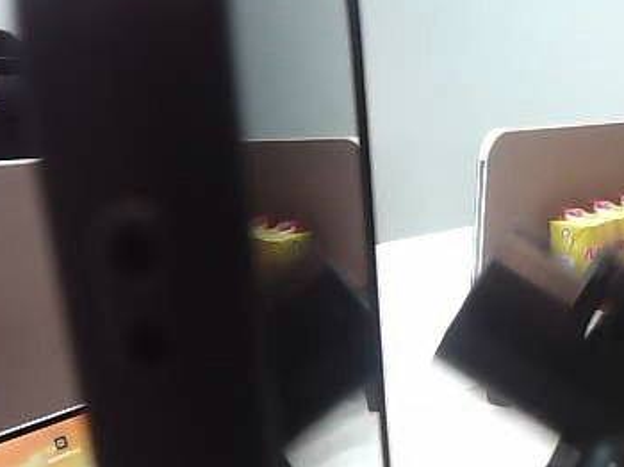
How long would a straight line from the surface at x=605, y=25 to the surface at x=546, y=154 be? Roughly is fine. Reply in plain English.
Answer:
Measured in 3D, the distance from the surface at x=605, y=25 to the surface at x=546, y=154 is 153 centimetres.
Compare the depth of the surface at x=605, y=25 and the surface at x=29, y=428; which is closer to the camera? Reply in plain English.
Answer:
Between the surface at x=605, y=25 and the surface at x=29, y=428, the lens is nearest to the surface at x=29, y=428.
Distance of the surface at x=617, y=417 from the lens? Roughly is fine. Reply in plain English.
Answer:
From the lens, the surface at x=617, y=417 is about 27 centimetres away.
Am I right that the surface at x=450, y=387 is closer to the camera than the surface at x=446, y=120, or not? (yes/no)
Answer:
yes
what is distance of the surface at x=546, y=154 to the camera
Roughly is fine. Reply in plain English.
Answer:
In camera coordinates, the surface at x=546, y=154 has a depth of 105 centimetres.
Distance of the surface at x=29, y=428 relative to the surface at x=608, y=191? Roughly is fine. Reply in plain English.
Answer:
The surface at x=608, y=191 and the surface at x=29, y=428 sit about 89 centimetres from each other.
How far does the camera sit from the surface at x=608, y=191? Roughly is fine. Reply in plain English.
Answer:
In this image, the depth of the surface at x=608, y=191 is roughly 116 centimetres.
